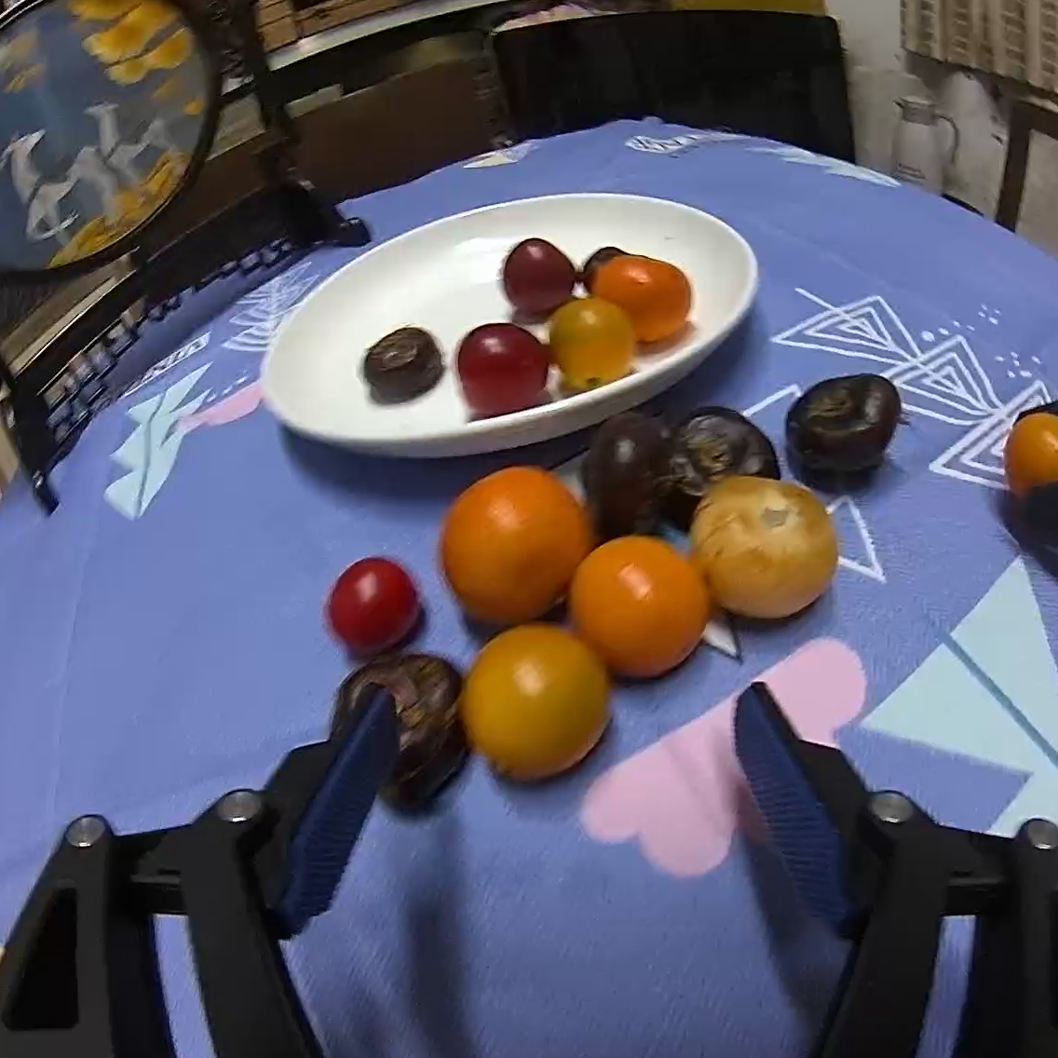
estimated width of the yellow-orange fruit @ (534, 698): 1.4 in.
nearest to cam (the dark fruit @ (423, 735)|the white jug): The dark fruit.
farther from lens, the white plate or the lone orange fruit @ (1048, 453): The white plate.
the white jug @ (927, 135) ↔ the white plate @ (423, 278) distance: 53.6 in.
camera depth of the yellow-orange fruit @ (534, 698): 5.0 in.
